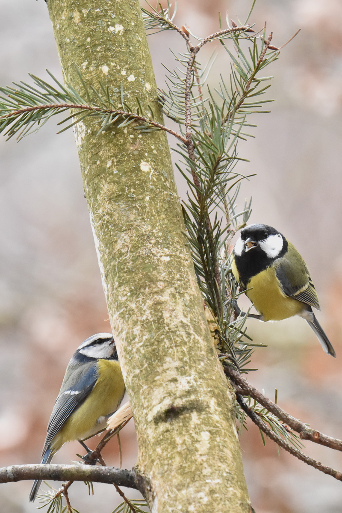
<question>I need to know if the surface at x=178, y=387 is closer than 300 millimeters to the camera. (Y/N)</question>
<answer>Y</answer>
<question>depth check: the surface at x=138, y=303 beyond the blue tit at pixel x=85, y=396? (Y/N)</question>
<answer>N</answer>
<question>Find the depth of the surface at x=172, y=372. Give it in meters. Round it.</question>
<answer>It's roughly 0.26 meters from the lens.</answer>
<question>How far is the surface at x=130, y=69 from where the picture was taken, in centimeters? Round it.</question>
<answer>It's roughly 29 centimeters from the lens.</answer>
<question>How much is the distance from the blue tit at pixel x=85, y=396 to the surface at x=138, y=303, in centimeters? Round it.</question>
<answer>Looks like 17 centimeters.</answer>
